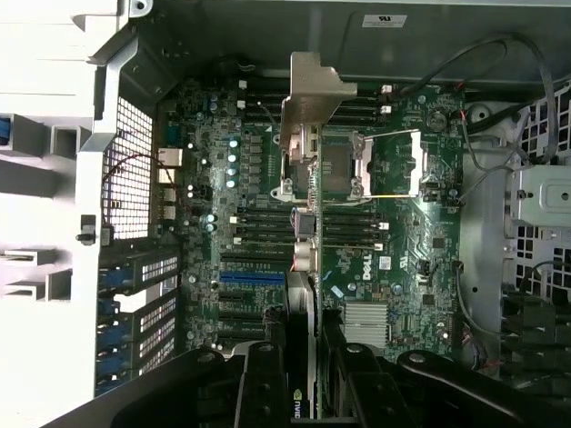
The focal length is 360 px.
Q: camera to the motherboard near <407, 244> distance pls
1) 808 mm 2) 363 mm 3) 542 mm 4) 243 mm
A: 2) 363 mm
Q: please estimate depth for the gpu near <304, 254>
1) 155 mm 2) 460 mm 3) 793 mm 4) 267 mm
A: 1) 155 mm
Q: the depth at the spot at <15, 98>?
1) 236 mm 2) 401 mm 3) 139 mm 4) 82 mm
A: 2) 401 mm
